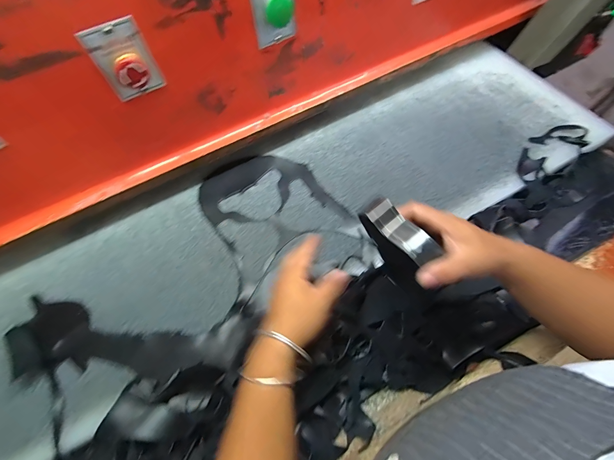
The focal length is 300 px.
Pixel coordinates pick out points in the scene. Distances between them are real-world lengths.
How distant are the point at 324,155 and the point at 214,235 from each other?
266 mm

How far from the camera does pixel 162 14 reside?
367mm

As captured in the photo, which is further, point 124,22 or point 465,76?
point 465,76

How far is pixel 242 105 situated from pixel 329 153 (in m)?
0.193

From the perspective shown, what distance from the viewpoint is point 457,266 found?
30.6 cm

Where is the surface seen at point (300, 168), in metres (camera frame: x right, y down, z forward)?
(-0.013, -0.122, 0.590)

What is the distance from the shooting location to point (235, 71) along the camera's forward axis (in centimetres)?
46.8

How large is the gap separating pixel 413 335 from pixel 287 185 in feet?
1.111

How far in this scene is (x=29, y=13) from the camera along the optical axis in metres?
0.306

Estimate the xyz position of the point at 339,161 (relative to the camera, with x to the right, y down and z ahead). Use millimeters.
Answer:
(66, -137, 601)

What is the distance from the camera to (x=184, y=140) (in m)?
0.503

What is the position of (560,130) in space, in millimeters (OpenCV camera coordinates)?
(527, -207, 623)

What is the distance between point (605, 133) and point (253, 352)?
2.510 ft

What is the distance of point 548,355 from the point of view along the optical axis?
1.317 feet

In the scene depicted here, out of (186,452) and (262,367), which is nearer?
(262,367)

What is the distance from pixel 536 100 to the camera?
2.168ft

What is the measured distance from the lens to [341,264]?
1.613ft

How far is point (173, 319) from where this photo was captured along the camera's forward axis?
46.1 centimetres

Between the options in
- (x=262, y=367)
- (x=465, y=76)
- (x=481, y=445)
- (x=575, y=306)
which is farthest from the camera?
(x=465, y=76)

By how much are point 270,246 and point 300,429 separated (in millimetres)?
271

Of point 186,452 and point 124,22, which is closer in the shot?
point 124,22

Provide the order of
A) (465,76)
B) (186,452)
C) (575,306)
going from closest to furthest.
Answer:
(575,306), (186,452), (465,76)

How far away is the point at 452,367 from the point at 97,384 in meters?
0.505
